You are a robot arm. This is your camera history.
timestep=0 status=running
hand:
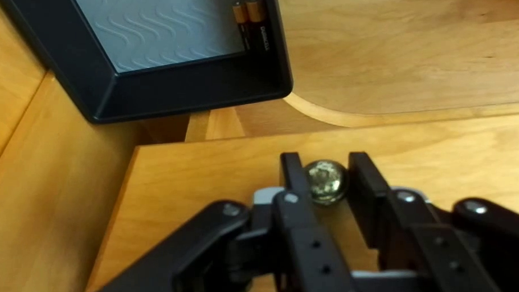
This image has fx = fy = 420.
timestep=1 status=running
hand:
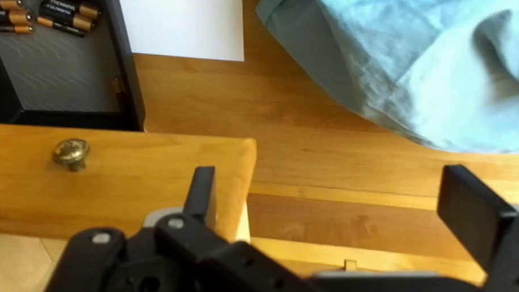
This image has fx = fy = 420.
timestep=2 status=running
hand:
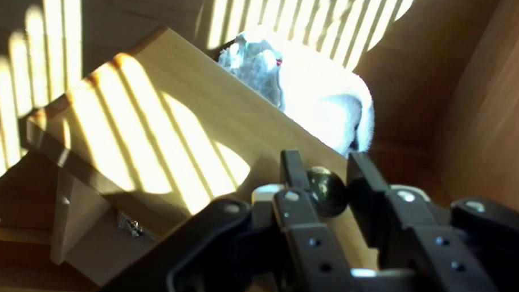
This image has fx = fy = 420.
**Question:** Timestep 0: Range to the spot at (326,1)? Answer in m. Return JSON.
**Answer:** {"result_m": 0.318}

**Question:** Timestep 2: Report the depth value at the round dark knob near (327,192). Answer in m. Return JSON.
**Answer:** {"result_m": 0.161}

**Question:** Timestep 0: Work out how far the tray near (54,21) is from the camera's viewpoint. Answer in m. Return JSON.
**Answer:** {"result_m": 0.295}

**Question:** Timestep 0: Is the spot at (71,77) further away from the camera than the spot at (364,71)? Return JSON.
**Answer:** {"result": false}

